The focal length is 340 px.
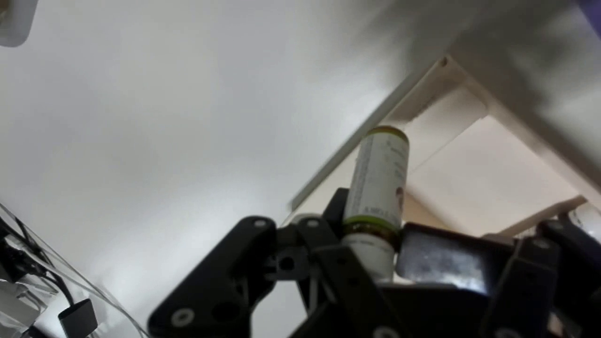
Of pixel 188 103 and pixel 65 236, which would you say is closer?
pixel 188 103

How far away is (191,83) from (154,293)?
36.9cm

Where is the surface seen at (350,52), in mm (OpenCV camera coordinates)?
(30, -74, 214)

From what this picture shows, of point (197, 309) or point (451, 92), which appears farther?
point (451, 92)

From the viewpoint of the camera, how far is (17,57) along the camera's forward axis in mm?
338

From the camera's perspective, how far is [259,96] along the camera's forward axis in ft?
0.842

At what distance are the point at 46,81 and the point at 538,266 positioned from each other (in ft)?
1.373

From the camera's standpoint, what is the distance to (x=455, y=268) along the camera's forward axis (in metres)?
0.124

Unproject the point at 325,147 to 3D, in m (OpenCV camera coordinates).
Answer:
(0.017, -0.018, 0.259)

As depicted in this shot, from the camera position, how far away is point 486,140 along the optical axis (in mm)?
206

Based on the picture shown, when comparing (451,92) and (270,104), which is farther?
(270,104)

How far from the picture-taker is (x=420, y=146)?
0.196m

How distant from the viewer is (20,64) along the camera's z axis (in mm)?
341

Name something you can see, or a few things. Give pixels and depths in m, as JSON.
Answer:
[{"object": "box", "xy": [493, 174], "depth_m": 0.216}, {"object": "black plug", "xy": [77, 318], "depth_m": 0.627}, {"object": "counter", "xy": [154, 117], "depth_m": 0.311}]

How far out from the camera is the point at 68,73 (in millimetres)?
322

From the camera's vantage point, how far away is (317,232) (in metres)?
0.116

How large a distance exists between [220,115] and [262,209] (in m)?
0.097

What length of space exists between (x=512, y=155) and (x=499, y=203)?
0.036m
